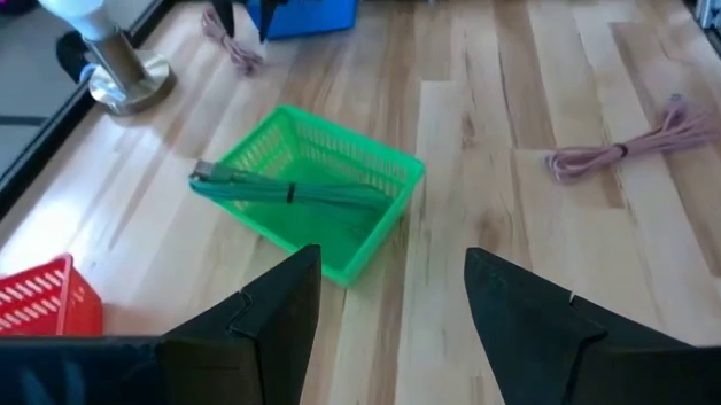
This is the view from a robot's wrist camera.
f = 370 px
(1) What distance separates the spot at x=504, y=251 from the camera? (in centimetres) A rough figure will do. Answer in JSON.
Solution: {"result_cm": 30}
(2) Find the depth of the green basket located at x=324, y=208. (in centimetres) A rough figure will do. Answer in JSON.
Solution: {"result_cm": 30}
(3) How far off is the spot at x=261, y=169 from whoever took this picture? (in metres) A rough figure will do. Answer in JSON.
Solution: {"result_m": 0.34}
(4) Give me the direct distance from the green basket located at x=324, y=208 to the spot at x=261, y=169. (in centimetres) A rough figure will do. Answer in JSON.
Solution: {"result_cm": 8}
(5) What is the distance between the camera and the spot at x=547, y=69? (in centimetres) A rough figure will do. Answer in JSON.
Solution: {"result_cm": 42}
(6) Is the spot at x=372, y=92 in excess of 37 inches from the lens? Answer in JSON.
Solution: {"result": false}
